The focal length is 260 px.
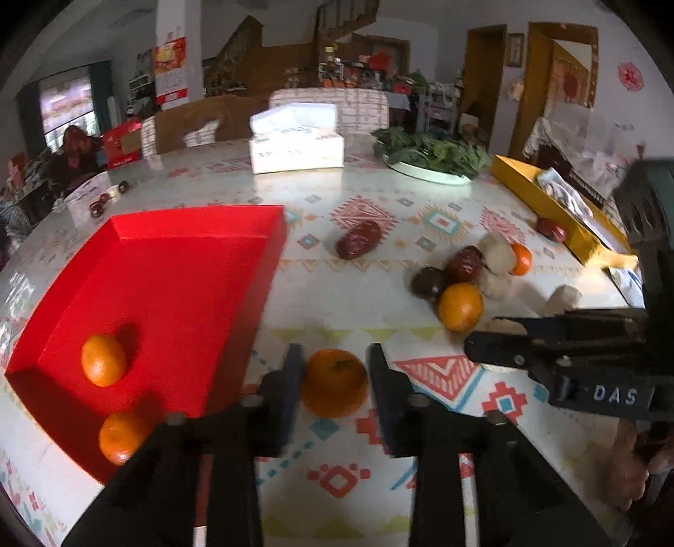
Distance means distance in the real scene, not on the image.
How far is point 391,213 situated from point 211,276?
197mm

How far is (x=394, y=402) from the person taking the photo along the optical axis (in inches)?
3.19

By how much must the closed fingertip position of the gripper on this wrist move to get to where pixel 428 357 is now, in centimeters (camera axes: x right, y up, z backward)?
(5.9, -1.2, -2.2)

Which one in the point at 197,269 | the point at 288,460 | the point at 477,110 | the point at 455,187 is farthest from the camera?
the point at 477,110

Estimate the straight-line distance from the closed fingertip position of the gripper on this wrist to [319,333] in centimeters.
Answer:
3.6

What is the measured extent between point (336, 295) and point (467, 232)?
17.5 centimetres

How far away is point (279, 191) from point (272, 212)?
116 millimetres

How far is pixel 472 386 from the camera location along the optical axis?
0.448 feet

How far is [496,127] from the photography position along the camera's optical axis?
7.103 feet

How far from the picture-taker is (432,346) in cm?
15.8

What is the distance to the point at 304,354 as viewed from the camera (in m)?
0.154

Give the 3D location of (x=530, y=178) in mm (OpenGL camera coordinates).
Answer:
(448, 243, -438)

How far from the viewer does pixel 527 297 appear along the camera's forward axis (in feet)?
0.626

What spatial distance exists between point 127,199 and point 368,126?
0.760 m

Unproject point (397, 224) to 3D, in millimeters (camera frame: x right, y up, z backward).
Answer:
(64, 61, -261)

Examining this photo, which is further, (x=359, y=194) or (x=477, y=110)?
(x=477, y=110)

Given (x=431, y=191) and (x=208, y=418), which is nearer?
(x=208, y=418)

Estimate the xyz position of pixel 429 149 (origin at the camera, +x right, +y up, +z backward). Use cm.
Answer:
(14.5, 21.0, -34.7)

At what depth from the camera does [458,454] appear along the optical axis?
0.052 meters

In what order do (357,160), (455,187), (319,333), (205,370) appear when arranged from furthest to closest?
(357,160), (455,187), (319,333), (205,370)

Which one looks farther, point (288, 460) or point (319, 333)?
point (319, 333)

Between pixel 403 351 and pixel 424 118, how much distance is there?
402.9cm

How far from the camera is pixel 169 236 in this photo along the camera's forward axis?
0.234 meters

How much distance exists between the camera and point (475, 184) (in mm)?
377

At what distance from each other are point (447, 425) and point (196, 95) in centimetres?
285.3

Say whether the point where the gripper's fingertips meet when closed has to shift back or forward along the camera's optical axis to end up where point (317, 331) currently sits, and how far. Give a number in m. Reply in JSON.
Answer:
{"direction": "forward", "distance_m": 0.035}

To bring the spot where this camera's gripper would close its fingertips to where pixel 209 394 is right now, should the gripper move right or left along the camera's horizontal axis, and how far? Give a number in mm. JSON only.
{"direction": "left", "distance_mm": 56}
